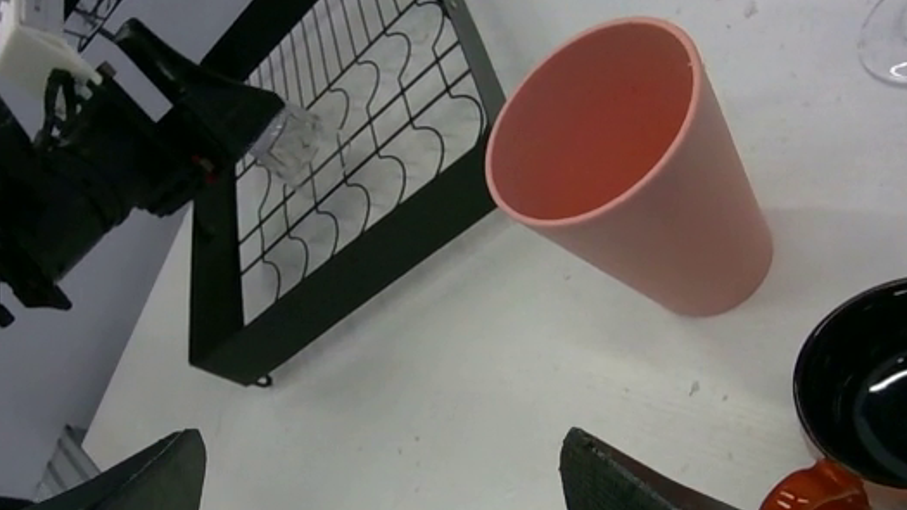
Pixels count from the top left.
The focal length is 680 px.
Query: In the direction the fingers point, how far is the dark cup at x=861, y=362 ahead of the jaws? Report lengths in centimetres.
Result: 7.0
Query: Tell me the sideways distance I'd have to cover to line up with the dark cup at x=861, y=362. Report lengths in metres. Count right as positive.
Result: +0.174
